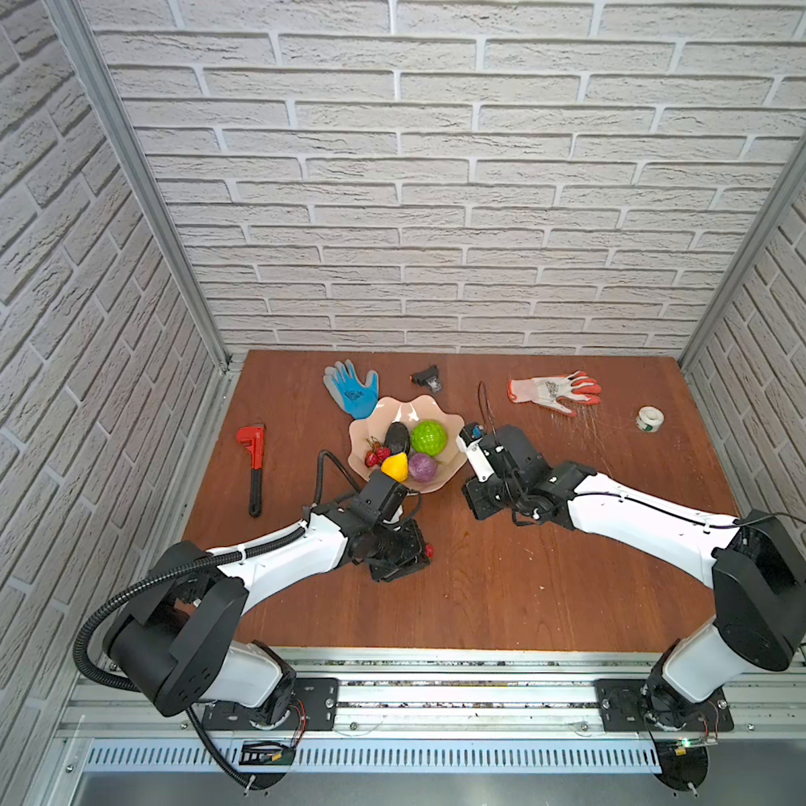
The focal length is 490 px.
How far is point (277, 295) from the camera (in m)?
1.139
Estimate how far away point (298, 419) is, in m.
1.118
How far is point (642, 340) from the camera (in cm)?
125.6
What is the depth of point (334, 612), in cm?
84.8
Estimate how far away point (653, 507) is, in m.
0.542
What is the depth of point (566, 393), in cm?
117.9
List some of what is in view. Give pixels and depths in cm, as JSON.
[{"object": "green bumpy fake fruit", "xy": [429, 438], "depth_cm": 99.4}, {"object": "white red work glove", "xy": [556, 392], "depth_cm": 117.7}, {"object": "blue work glove", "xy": [357, 399], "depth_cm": 114.4}, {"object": "black small relay part", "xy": [430, 377], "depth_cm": 118.7}, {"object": "white tape roll", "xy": [650, 418], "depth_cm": 110.5}]
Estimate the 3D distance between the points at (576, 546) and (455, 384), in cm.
47.5
